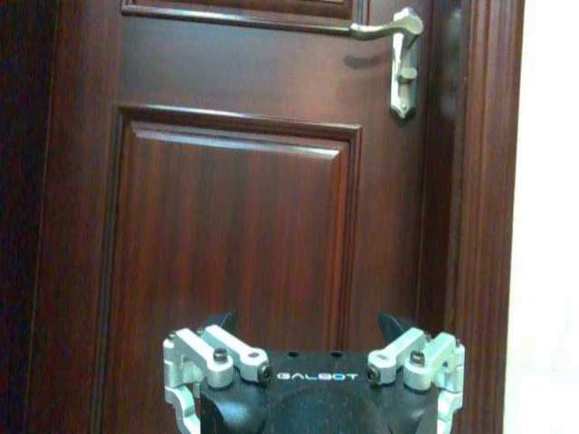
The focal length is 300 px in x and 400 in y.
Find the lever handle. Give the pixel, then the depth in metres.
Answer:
(397, 53), 0.503 metres

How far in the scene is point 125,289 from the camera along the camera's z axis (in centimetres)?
51.9

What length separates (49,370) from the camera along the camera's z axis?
510 millimetres

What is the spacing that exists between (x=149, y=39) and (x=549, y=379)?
739mm

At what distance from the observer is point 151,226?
1.704ft

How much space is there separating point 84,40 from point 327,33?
0.43 m

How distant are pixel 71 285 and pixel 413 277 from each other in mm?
597

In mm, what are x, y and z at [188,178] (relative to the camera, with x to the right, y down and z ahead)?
(-189, -54, 519)

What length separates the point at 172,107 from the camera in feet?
1.70

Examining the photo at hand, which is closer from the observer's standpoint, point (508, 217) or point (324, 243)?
point (508, 217)

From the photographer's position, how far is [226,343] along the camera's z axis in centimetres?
14.4

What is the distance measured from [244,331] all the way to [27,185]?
15.90 inches

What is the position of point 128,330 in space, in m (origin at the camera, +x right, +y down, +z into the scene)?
(-0.298, 0.149, 0.518)

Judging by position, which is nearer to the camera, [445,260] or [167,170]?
[445,260]

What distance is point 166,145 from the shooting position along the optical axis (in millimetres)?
520

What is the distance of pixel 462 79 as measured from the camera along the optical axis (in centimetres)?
41.4

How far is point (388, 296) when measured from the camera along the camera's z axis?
19.84 inches
